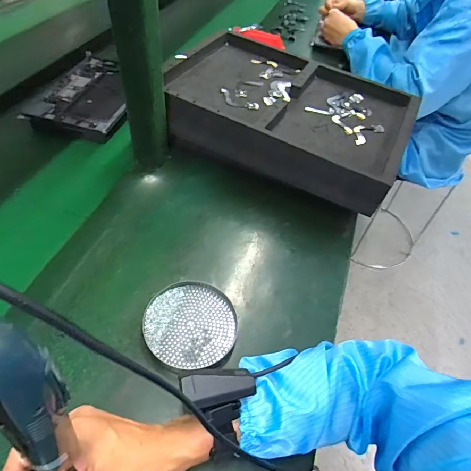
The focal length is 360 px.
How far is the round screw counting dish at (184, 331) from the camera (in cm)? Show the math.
Opposite edges: (141, 326), (237, 326)
True span ≈ 11.9 cm
Apparent span = 237 − 141 = 96 px
Depth = focal length × true span / apparent span = 360 × 11.9 / 96 = 44.6 cm
